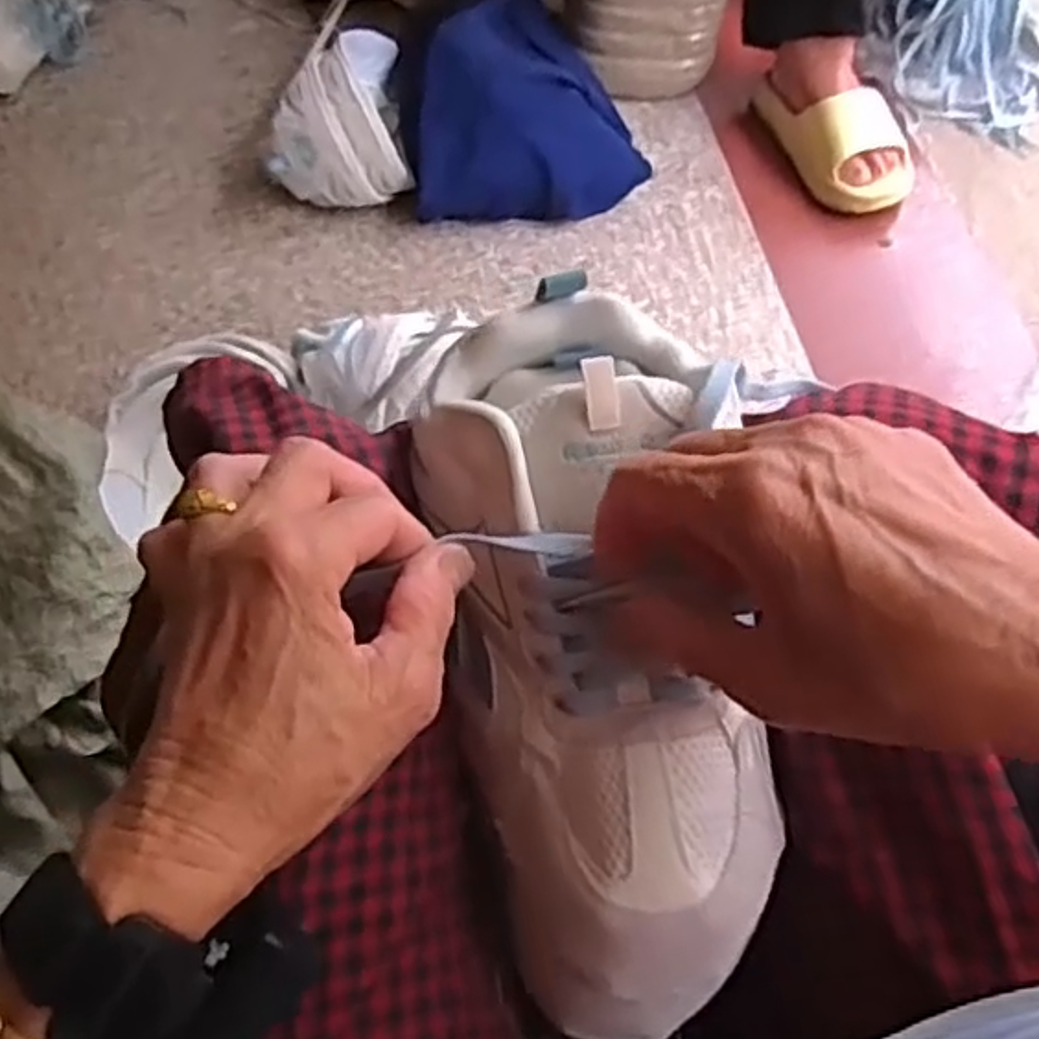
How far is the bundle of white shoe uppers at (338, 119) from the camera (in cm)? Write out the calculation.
Edge pixels: (338, 30), (338, 211)
Real size ~ 20.2 cm
Size in the image = 211 - 30 = 181 px
Focal length ~ 1050 px
Distance = focal length * real size / size in the image = 1050 * 20.2 / 181 = 117.2 cm
